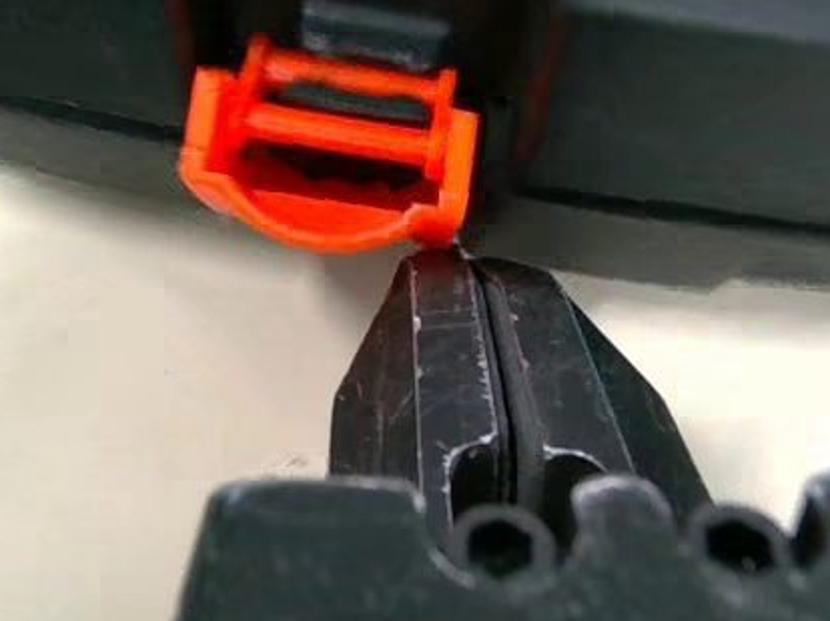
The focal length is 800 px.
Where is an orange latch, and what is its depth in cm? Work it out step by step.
Position in the image: (271, 151)
Edge pixels: (188, 126), (472, 175)
Size in pixels = √((472 − 188)² + (175 − 126)²) = 288 px
True size ≈ 2.5 cm
Distance = focal length × true size / size in pixels = 800 × 2.5 / 288 = 6.9 cm
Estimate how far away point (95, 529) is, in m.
0.104
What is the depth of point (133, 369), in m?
0.113
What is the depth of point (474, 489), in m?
0.063
